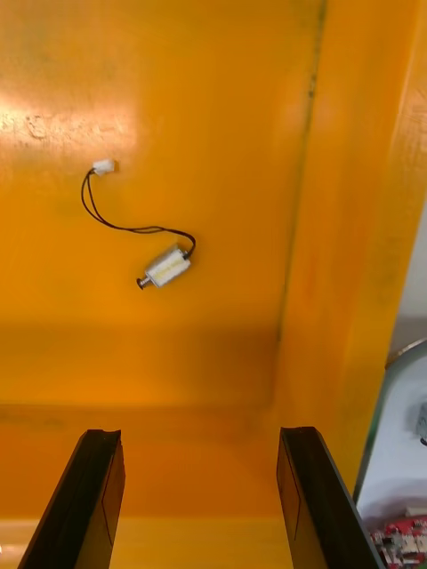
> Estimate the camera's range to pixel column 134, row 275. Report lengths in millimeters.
approx. 180 millimeters
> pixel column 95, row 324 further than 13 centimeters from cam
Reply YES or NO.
YES
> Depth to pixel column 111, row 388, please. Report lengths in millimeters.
approx. 203 millimeters
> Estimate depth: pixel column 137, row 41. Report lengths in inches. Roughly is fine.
approx. 6 inches
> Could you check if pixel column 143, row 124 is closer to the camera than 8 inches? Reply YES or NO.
YES
